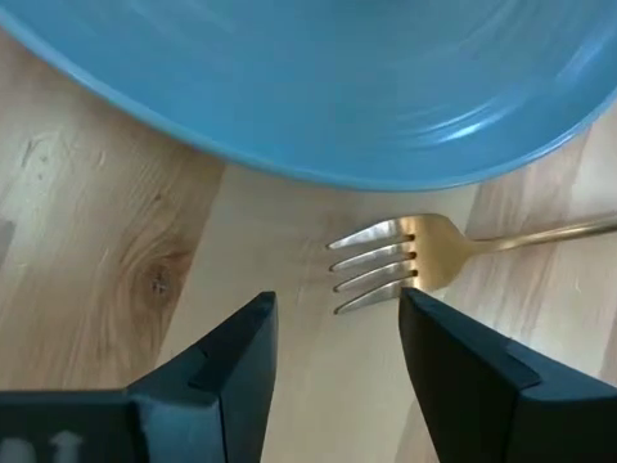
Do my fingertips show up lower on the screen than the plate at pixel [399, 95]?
Yes.
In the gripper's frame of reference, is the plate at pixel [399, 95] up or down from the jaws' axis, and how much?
Up: 52 mm.
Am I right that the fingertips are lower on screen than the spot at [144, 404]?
No.
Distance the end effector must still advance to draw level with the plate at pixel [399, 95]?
38 mm.
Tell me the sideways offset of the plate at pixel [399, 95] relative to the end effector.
Right: 21 mm.
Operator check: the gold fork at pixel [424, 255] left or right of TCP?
Right.
